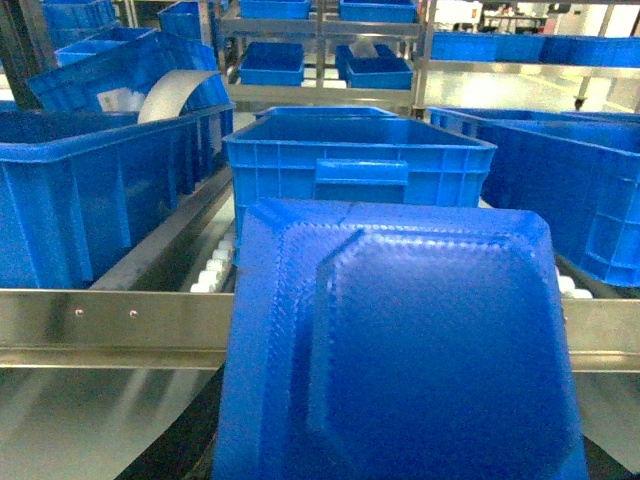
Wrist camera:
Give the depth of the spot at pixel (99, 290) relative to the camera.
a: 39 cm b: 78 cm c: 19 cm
a
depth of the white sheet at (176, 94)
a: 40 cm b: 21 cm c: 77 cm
c
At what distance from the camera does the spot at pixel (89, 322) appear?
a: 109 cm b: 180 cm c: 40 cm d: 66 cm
c
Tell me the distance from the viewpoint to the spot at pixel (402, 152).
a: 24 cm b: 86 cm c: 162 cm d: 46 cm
d
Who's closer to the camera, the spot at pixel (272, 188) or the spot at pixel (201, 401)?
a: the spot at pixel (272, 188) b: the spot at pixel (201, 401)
b
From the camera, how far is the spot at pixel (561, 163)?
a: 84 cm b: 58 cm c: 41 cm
b
